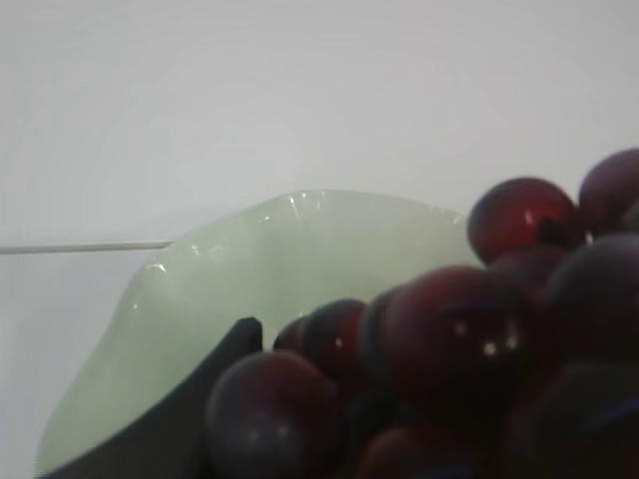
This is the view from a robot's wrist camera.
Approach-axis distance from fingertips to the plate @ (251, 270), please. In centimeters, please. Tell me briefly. The plate @ (251, 270): 9.9 cm.
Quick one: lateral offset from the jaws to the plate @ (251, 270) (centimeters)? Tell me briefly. From here, 3.4 cm left.
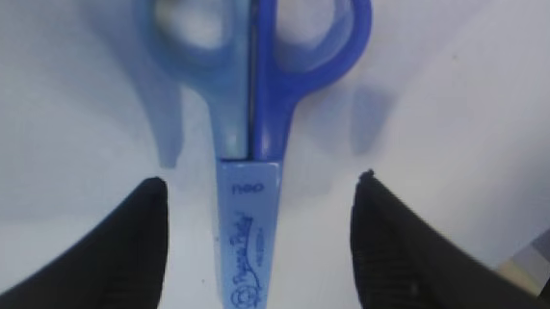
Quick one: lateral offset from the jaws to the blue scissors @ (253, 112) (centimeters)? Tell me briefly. From here, 0.2 cm left.
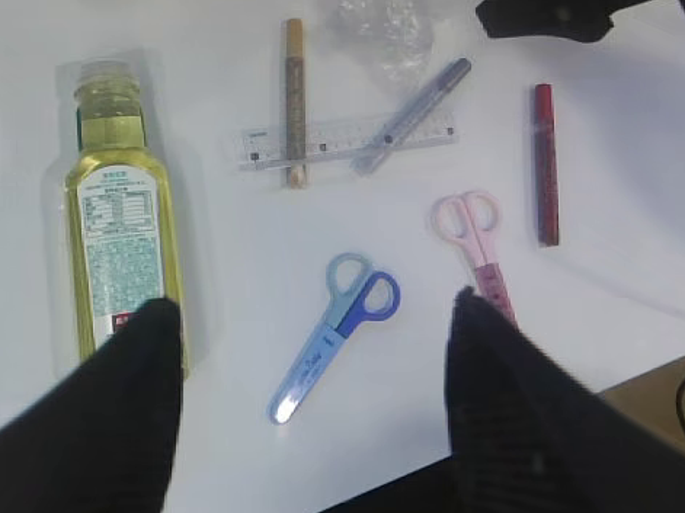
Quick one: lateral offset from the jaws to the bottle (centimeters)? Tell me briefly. From here, 10.8 cm left.
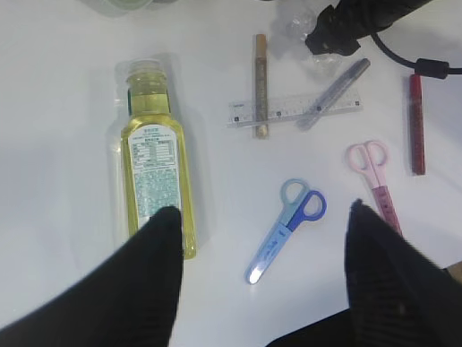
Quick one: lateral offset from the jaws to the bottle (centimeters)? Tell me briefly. From here, 10.0 cm left.
